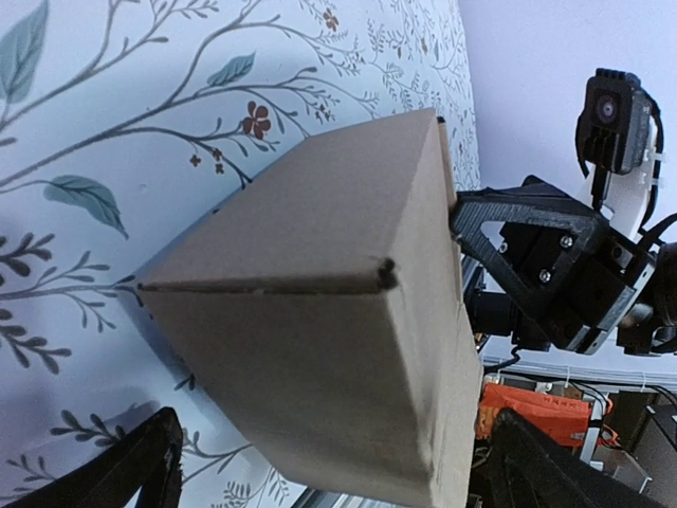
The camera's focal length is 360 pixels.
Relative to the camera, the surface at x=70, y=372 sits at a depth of 7 centimeters.
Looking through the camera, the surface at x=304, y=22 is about 15 centimeters away.
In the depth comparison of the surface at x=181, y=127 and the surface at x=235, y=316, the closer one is the surface at x=235, y=316.
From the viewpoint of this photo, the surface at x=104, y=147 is 8 centimeters away.
